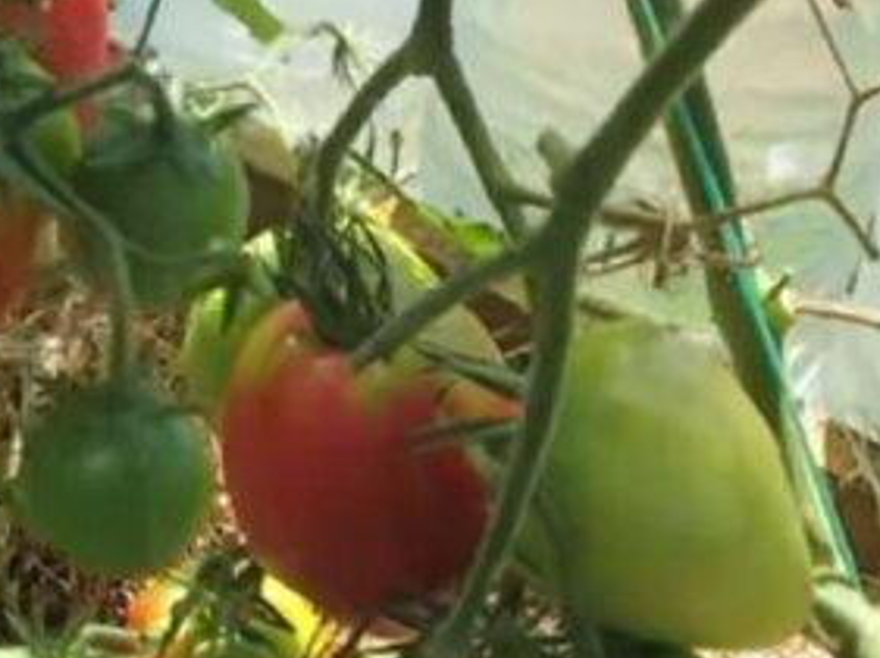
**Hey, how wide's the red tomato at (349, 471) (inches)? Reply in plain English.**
2.1 inches

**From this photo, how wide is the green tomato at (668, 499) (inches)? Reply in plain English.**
Roughly 2.3 inches.

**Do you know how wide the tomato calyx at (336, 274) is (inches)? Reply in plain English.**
About 1.1 inches, judging by the image.

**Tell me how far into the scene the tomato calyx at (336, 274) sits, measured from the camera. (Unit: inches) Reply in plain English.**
Around 33.0 inches.

